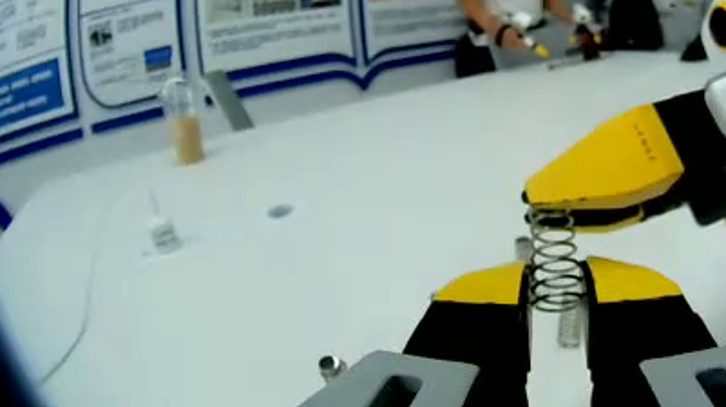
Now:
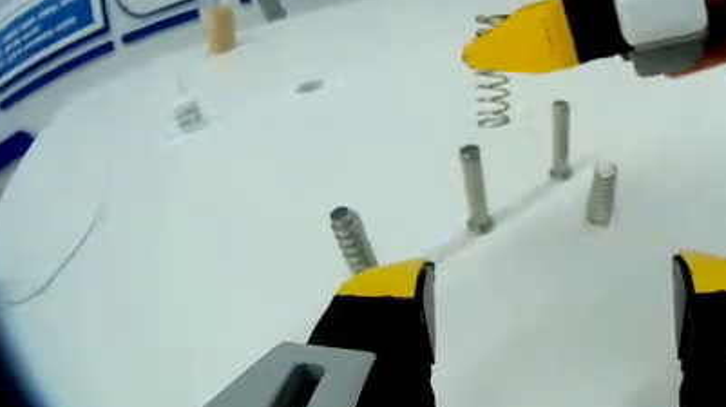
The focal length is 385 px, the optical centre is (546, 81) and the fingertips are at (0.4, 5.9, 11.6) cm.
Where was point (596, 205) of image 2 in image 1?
[567, 329]
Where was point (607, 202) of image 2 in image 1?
[578, 325]
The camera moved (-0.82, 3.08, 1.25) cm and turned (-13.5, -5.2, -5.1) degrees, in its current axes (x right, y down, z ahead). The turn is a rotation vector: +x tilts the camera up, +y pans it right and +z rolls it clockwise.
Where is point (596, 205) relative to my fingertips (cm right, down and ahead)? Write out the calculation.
Same point in image 1: (567, 329)
Lens distortion: too large to triangulate
Estimated depth ≈ 23.5 cm
Right of the camera ≈ 3.2 cm
Down from the camera ≈ 7.9 cm
From the fingertips = (right, down, depth) − fingertips = (3.2, 7.9, 23.5) − (0.4, 5.9, 11.6) = (2.8, 2.0, 11.9) cm
Between the fingers? no
